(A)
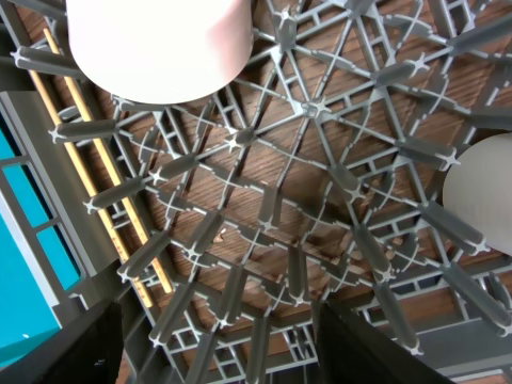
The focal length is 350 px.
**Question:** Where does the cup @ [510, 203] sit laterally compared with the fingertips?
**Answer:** 15.4 centimeters right.

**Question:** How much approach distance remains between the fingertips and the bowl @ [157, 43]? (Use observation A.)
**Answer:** 11.3 centimeters.

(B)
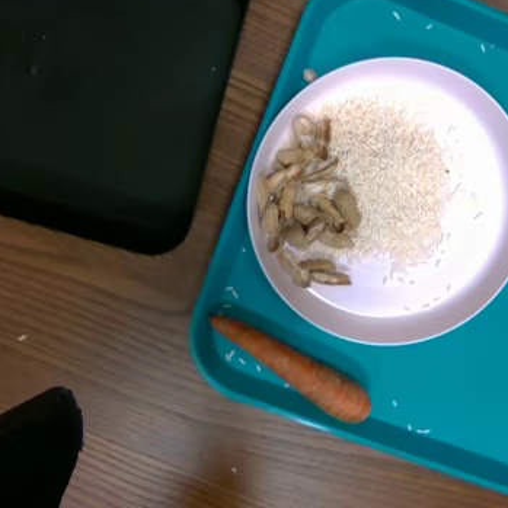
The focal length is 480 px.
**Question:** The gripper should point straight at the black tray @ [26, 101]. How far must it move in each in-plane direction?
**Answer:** 18.3 centimeters left, then 2.2 centimeters up.

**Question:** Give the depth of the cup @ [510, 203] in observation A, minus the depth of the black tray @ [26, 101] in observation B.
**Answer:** -13.0 centimeters.

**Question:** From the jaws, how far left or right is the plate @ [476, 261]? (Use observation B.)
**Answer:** 12.1 centimeters right.

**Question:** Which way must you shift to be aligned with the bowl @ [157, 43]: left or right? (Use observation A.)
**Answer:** Left.

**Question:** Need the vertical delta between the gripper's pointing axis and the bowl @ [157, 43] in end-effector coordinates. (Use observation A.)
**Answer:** 6.7 centimeters up.

